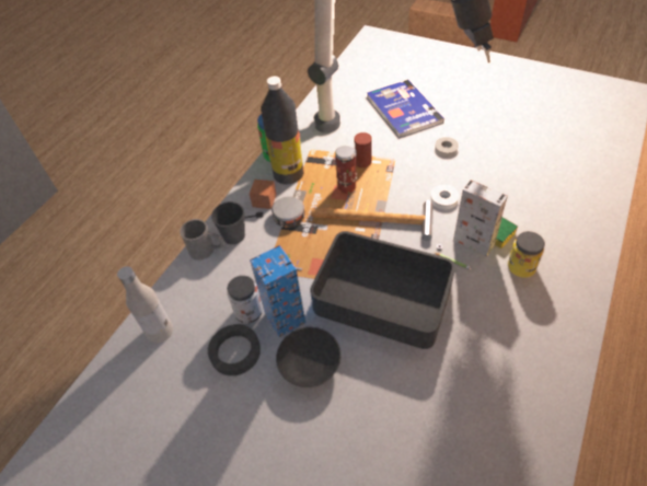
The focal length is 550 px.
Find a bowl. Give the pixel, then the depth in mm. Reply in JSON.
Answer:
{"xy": [308, 357], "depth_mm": 1183}

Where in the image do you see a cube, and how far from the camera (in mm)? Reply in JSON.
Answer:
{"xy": [263, 194], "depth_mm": 1422}

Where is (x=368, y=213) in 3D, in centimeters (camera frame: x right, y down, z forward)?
(11.5, -7.4, 139.3)

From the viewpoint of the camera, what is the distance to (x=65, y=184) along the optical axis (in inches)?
98.21

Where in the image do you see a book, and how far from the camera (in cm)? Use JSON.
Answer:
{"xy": [404, 107], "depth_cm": 165.7}

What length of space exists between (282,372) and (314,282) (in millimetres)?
204

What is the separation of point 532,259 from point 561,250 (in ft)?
0.49

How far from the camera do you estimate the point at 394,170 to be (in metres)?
1.52

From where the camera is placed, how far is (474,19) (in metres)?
1.09

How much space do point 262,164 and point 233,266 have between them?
0.36 m

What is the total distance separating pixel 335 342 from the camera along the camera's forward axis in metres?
1.17

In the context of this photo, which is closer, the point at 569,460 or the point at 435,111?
the point at 569,460

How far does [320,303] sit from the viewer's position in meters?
1.20

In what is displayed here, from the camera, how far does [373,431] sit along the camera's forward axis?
42.55 inches

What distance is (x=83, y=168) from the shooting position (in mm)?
2555

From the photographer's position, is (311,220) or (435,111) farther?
(435,111)

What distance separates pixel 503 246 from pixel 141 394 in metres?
0.89

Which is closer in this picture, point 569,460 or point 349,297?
point 569,460

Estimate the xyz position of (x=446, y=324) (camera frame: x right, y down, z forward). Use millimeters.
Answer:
(272, 180, 1214)

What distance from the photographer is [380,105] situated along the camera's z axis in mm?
1670
